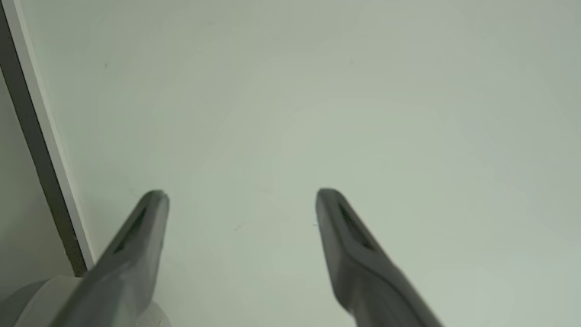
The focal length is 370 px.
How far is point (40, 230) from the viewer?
0.75 metres

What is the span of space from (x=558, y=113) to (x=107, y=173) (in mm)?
840

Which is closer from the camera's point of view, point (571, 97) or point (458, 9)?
point (458, 9)

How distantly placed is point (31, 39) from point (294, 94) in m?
0.47

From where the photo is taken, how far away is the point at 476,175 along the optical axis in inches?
29.74

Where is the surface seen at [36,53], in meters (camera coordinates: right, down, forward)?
(-0.446, -0.196, 0.595)

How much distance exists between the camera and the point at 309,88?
65.3 centimetres

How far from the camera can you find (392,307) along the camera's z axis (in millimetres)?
73

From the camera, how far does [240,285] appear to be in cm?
93.1

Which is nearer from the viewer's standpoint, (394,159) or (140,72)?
(140,72)

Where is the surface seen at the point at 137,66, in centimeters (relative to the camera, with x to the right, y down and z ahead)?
(-26.5, -17.0, 61.8)

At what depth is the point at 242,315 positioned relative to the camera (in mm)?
1002

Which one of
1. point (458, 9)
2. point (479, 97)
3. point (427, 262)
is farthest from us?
point (427, 262)

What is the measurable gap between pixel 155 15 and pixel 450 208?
66.6cm

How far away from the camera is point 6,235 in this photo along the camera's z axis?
2.091 ft

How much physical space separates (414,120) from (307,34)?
9.63 inches

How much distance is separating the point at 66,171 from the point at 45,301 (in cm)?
27.6

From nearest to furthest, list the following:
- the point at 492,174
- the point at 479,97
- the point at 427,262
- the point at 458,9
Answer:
the point at 458,9 < the point at 479,97 < the point at 492,174 < the point at 427,262

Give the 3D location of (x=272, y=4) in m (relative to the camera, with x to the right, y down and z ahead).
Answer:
(-0.028, -0.245, 0.577)

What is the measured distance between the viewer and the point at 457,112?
68.3 cm

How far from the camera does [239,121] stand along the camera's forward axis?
684 millimetres

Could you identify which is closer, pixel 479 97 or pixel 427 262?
pixel 479 97

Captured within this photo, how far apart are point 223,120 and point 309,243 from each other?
13.94 inches
